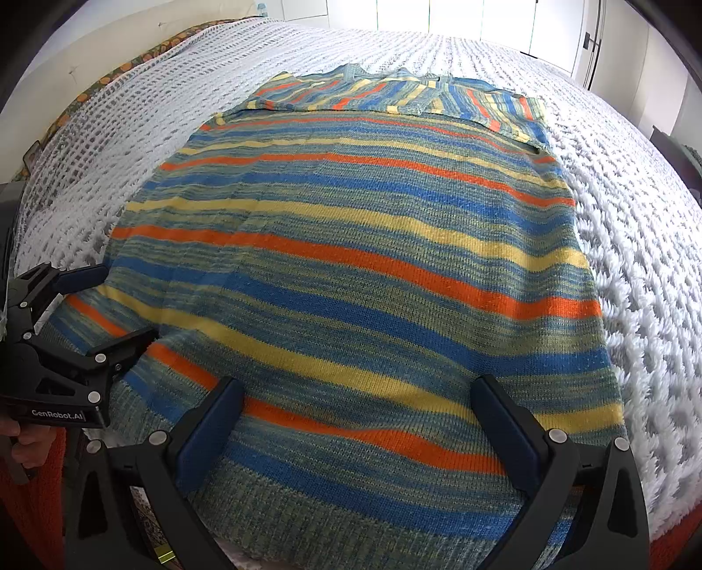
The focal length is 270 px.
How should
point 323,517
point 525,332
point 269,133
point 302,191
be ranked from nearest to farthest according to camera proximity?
point 323,517
point 525,332
point 302,191
point 269,133

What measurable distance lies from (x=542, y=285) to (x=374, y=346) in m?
0.10

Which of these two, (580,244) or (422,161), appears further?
(422,161)

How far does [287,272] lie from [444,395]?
10.0 centimetres

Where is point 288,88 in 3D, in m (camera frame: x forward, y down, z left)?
(0.320, -0.336, 0.102)

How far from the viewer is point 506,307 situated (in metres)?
0.12

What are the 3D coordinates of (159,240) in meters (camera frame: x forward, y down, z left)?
(0.169, -0.047, 0.152)

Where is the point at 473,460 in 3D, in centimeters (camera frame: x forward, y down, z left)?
(8.5, 6.2, -4.7)

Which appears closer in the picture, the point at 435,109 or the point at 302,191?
the point at 302,191

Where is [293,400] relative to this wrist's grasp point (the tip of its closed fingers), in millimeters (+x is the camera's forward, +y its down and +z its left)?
(-19, 7, 27)

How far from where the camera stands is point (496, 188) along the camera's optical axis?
0.548 feet

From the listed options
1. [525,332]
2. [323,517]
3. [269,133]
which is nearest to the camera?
[323,517]

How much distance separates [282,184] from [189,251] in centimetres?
8.4

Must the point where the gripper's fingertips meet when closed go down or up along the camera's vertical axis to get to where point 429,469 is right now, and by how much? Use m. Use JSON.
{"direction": "down", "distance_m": 0.027}

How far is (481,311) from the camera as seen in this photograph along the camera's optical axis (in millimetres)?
125

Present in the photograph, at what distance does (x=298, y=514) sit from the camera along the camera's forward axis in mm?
74

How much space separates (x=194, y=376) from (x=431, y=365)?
0.11 meters

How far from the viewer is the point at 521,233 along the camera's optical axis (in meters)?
0.14

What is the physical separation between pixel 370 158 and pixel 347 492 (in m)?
0.21

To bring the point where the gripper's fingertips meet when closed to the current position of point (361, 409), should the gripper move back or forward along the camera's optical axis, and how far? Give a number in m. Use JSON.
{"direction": "back", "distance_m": 0.025}

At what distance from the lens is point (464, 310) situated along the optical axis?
4.93 inches

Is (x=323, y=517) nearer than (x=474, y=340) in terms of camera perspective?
Yes

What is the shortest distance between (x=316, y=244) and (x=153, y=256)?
0.427 feet

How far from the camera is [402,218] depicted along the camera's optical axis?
0.15 meters

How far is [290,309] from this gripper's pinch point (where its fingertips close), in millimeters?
45

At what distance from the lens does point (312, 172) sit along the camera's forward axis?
0.19 meters

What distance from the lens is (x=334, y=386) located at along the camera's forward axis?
0.364 ft
